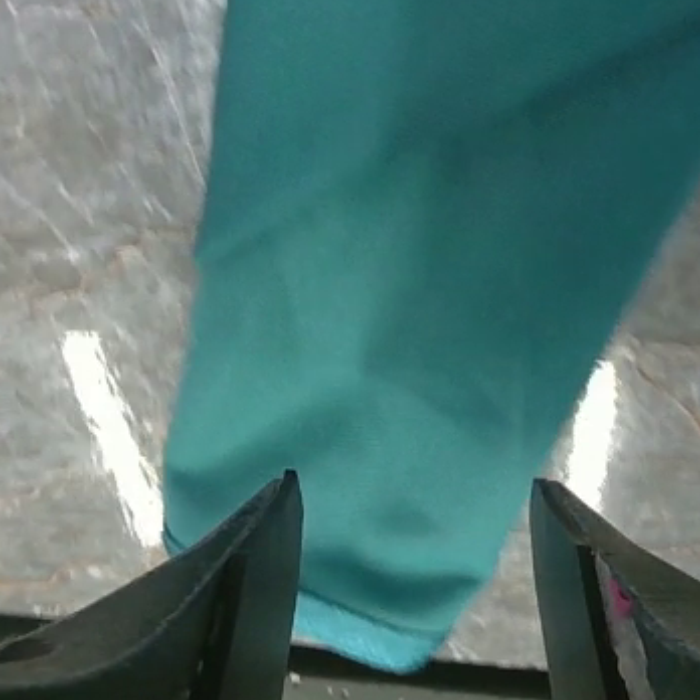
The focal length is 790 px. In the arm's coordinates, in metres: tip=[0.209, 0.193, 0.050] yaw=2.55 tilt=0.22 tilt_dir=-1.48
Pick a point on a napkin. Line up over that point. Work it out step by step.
Napkin: pixel (449, 206)
Going straight down, the gripper lands at: (432, 402)
Offset right in the picture ≈ 0.002 m
Offset up in the picture ≈ 0.044 m
Picture right, in the arm's axes = (cos(yaw), sin(yaw)) = (cos(2.55), sin(2.55)) = (-0.830, 0.558)
Picture up, in the arm's axes = (-sin(yaw), cos(yaw)) = (-0.558, -0.830)
Move = offset right × picture right + offset up × picture up = 0.002 × (-0.830, 0.558) + 0.044 × (-0.558, -0.830) = (-0.026, -0.035) m
Target = tip + move = (0.209, 0.193) + (-0.026, -0.035) = (0.183, 0.158) m
Distance to move = √((-0.026)² + (-0.035)²) = 0.044 m
Lined up before the move (within 0.02 m)? 0.044 ≥ 0.02, so no
